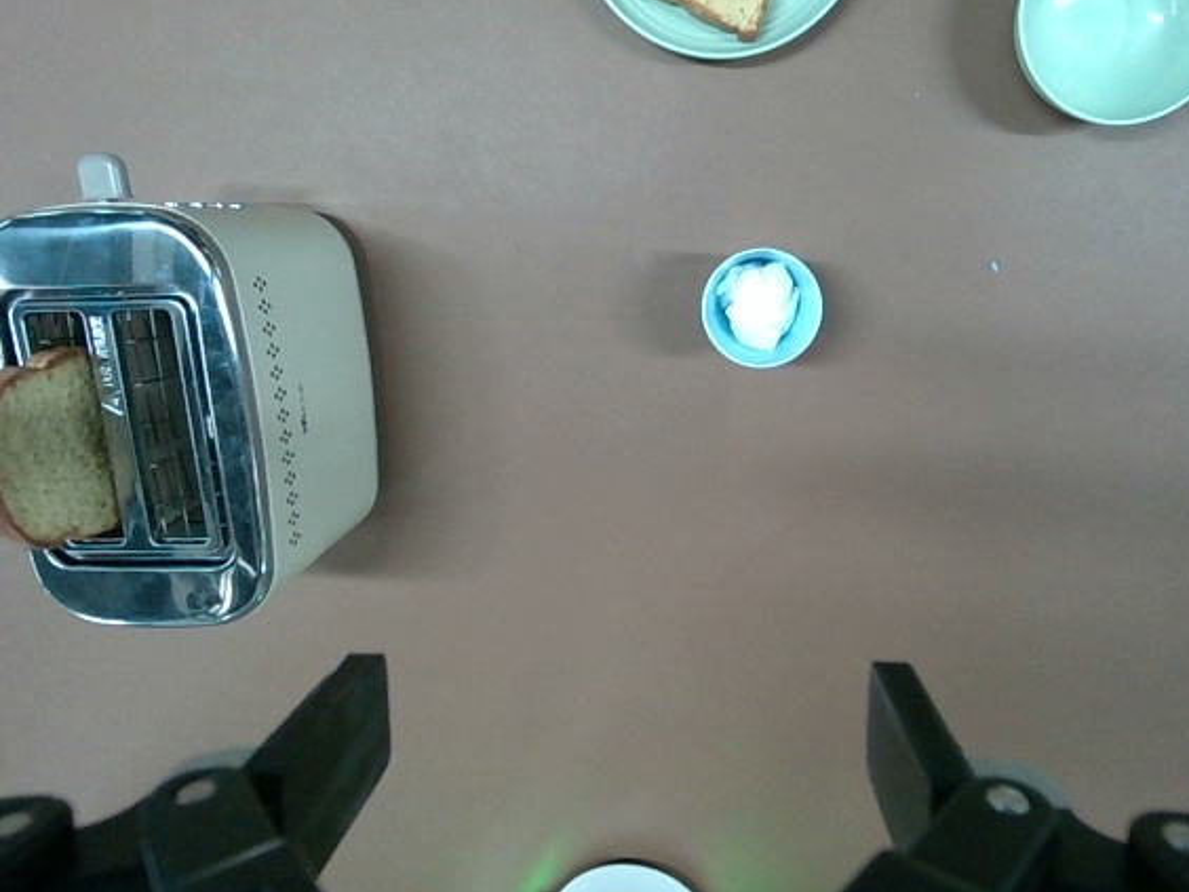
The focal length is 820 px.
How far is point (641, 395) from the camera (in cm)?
62.8
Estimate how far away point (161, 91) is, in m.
0.599
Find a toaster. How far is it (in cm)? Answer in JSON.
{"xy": [218, 315], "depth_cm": 45.1}
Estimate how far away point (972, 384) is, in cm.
61.1
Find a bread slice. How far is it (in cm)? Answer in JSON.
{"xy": [57, 492], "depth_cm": 45.3}
